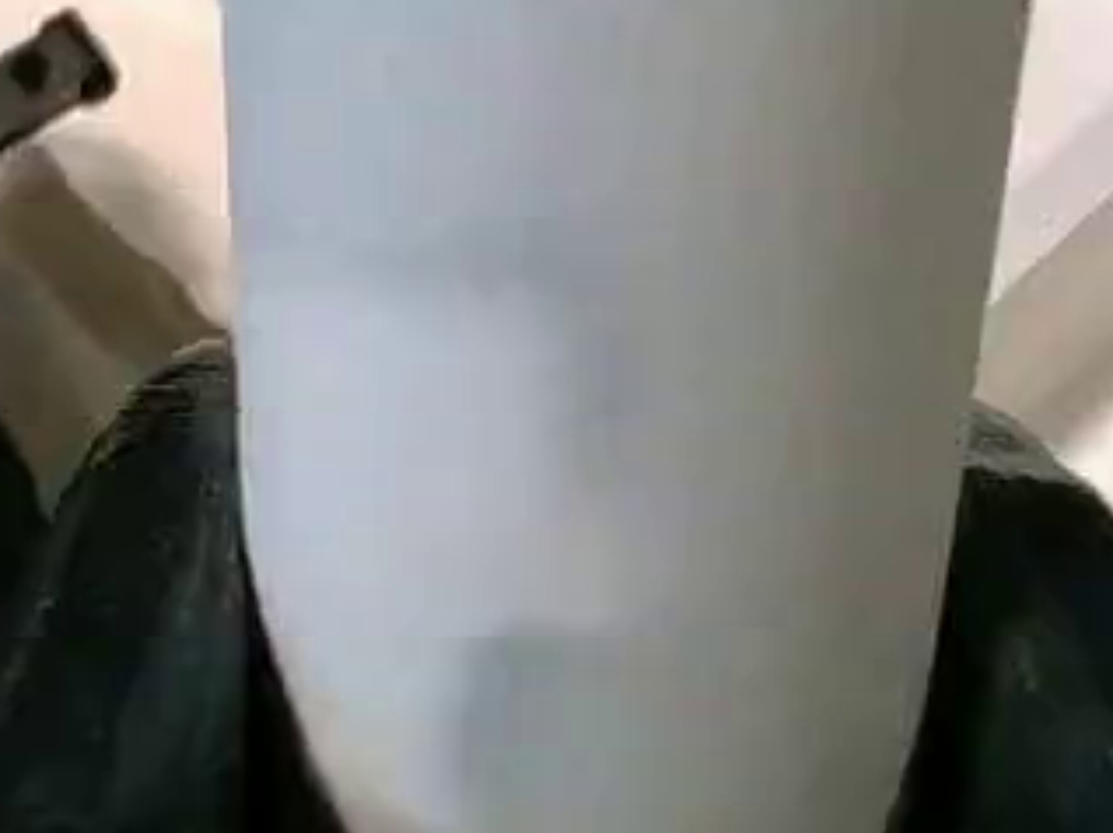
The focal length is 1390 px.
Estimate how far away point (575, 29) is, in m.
0.060
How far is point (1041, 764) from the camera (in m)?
0.072
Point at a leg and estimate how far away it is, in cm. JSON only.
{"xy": [649, 159], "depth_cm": 6.1}
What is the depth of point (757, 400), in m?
0.065
